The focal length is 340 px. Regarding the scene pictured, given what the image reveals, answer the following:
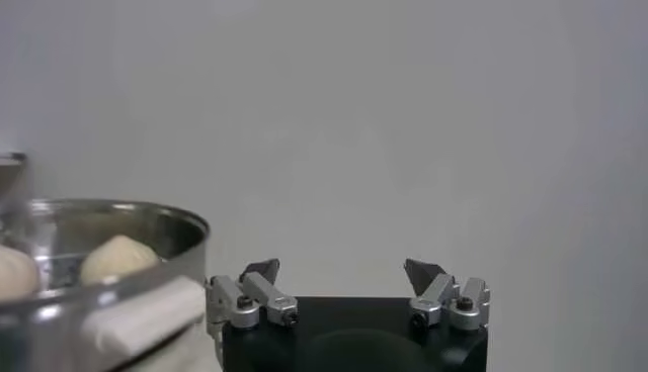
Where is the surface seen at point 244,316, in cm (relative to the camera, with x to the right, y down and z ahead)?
(-3.5, 5.4, 14.2)

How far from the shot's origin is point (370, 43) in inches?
20.52

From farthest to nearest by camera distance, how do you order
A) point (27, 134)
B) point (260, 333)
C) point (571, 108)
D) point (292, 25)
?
point (27, 134) → point (292, 25) → point (571, 108) → point (260, 333)

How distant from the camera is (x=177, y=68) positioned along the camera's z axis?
656 millimetres

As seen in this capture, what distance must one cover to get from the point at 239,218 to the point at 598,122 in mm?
557

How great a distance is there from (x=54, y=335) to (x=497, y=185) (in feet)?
1.551

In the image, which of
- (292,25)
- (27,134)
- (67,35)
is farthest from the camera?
(27,134)

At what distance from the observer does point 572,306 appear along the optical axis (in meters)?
0.427

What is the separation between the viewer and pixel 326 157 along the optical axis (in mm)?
559

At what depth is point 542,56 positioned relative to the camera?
414mm

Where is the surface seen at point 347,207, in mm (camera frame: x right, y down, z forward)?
(32, 28, 538)

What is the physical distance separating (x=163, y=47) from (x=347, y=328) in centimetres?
70.7

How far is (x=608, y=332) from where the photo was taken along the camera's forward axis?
415mm

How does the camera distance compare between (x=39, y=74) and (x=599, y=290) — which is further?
(x=39, y=74)

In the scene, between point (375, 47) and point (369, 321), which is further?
point (375, 47)

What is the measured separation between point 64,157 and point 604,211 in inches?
41.15

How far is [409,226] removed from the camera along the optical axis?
0.499 meters

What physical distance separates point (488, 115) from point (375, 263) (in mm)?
267

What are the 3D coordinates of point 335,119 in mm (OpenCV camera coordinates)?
(13, -115, 550)

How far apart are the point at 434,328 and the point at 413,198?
358mm

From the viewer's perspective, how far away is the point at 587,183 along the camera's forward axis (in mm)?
407

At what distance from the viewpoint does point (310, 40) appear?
0.558m

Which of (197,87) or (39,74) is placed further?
(39,74)
